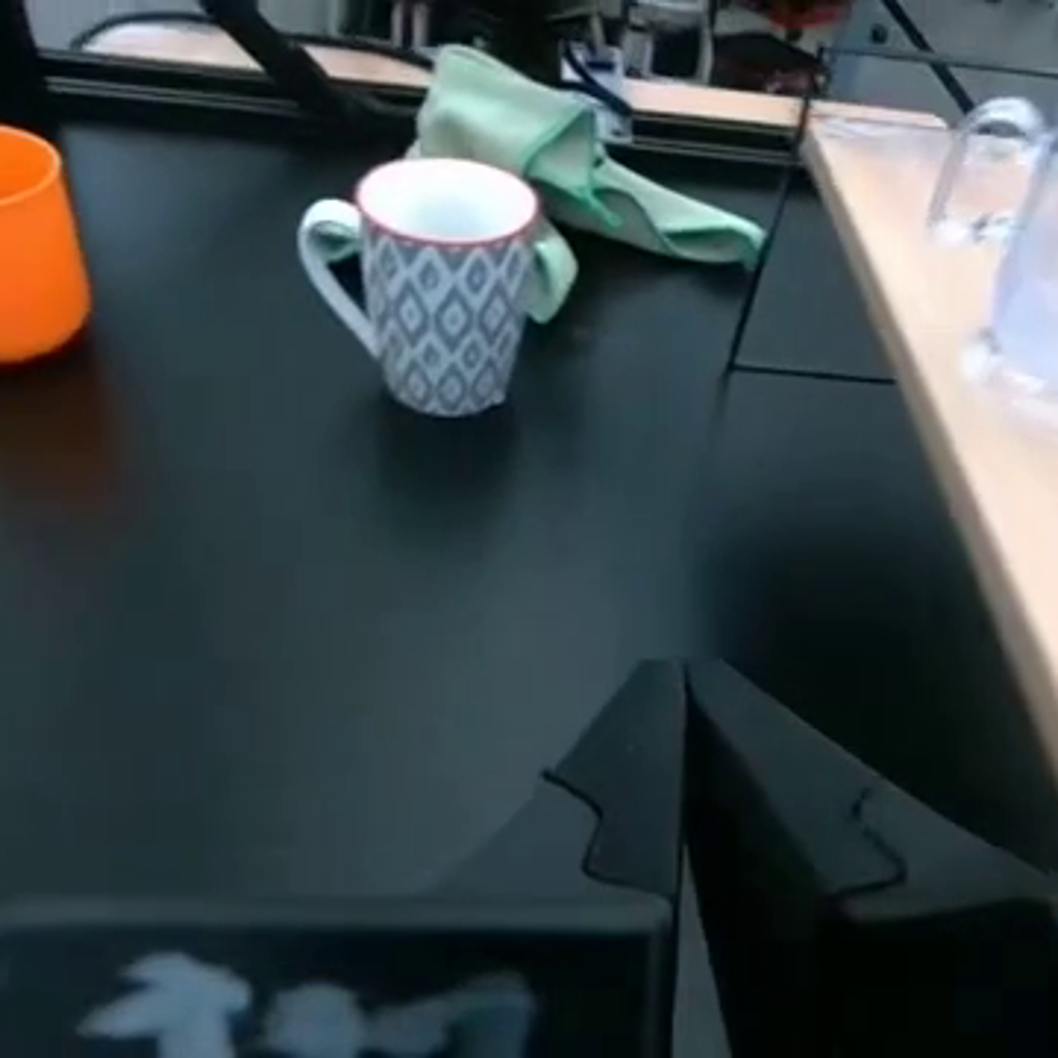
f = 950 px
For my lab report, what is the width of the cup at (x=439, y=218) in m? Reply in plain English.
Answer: It measures about 0.111 m.
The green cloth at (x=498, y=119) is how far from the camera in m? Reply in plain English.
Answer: It's roughly 0.574 m from the lens.
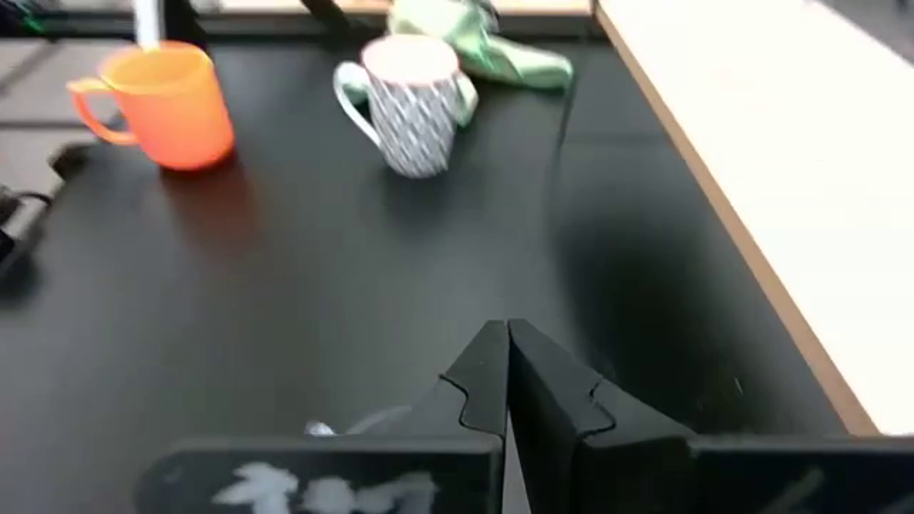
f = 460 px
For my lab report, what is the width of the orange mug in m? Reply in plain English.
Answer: It measures about 0.127 m.
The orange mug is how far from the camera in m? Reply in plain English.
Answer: It's roughly 0.425 m from the lens.
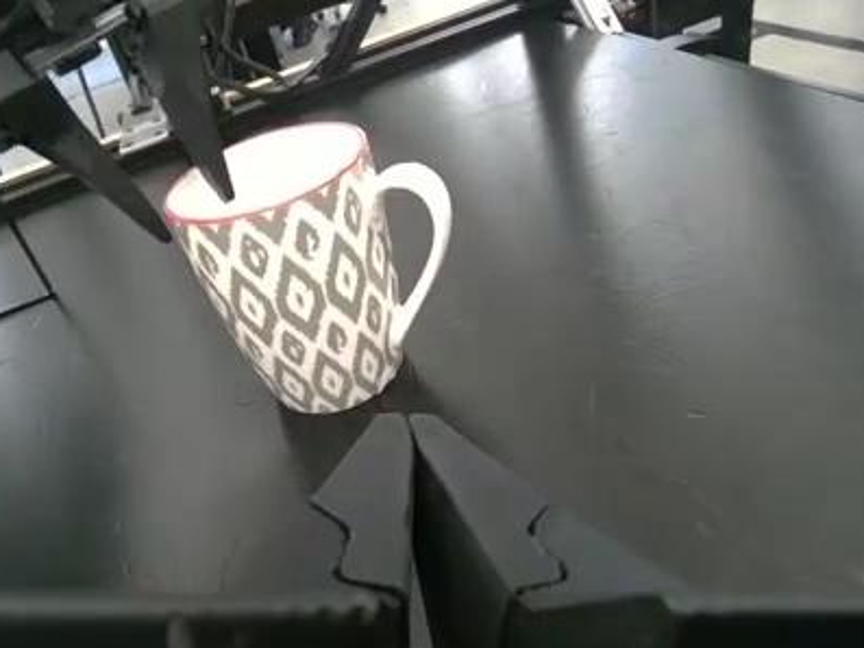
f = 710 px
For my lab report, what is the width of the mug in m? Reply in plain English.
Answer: It measures about 0.098 m.
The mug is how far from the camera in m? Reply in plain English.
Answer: It's roughly 0.251 m from the lens.
